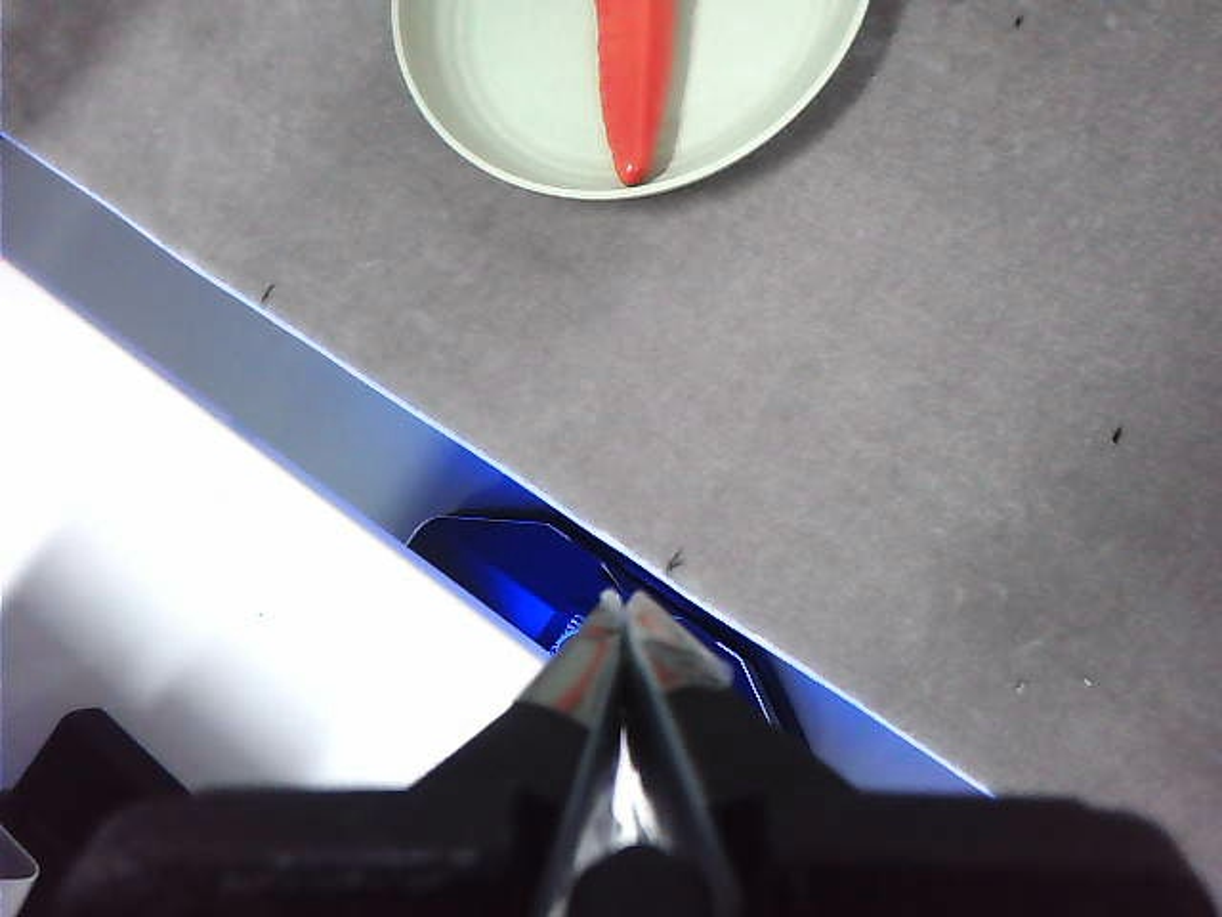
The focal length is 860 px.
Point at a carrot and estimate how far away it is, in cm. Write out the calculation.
Position in the image: (652, 56)
Edges: (602, 92), (667, 92)
Size in the image = 667 - 602 = 65 px
Physical size: about 2.6 cm
Distance from the camera = focal length * physical size / size in the image = 860 * 2.6 / 65 = 34.4 cm
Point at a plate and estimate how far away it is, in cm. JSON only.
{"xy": [499, 71], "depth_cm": 38.0}
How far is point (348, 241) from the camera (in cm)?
38.0
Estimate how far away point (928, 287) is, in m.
0.325
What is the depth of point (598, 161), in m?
0.356
